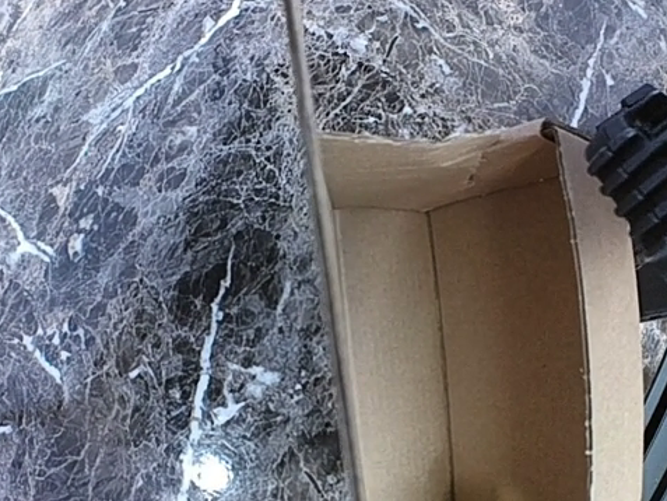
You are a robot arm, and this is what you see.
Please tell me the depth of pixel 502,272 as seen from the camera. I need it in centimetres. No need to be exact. About 17 cm.
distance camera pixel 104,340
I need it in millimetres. About 245 mm.
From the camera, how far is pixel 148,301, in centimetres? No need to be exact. About 25 cm.
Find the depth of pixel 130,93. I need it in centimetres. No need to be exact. About 27 cm.
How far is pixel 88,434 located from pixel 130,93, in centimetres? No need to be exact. About 20 cm.
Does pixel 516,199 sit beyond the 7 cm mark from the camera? Yes.
